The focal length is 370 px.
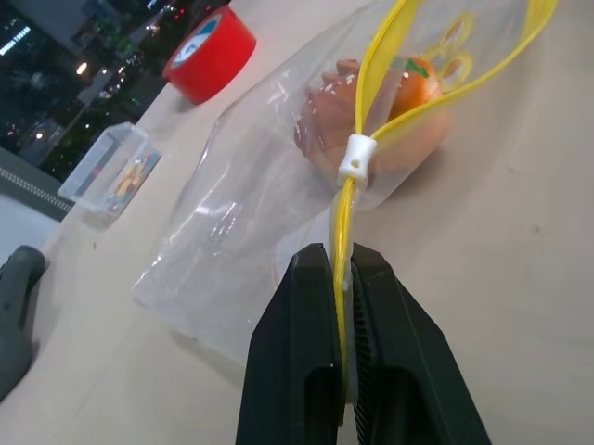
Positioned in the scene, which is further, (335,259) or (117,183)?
(117,183)

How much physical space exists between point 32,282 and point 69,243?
0.058 metres

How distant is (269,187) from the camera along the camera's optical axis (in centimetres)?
22.0

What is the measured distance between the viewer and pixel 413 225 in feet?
0.462

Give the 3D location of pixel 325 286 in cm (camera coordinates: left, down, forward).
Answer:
(-0.5, 1.2, 7.3)

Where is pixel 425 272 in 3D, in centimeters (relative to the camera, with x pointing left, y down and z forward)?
(-4.4, 1.6, 12.7)

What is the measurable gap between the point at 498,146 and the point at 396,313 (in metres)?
0.100

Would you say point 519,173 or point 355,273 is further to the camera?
point 519,173

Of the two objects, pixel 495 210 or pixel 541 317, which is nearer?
pixel 541 317

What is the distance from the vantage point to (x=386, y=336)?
0.064 metres

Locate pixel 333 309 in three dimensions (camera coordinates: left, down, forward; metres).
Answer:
(-0.007, 0.015, 0.068)

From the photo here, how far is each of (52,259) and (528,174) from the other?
0.506m

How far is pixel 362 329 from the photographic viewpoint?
6.8 centimetres

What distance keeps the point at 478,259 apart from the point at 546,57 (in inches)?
3.56

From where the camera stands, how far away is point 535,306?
0.100 metres

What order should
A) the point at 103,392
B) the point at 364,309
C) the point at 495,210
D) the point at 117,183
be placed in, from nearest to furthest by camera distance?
the point at 364,309 < the point at 495,210 < the point at 103,392 < the point at 117,183

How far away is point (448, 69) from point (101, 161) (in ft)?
1.363

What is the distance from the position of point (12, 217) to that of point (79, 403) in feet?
1.820

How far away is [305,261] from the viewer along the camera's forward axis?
7.9 cm

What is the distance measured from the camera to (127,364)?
0.215 metres

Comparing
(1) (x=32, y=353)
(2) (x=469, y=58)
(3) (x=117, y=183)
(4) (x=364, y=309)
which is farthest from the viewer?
(3) (x=117, y=183)

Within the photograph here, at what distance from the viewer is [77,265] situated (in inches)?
15.01

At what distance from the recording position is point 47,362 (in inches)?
11.56
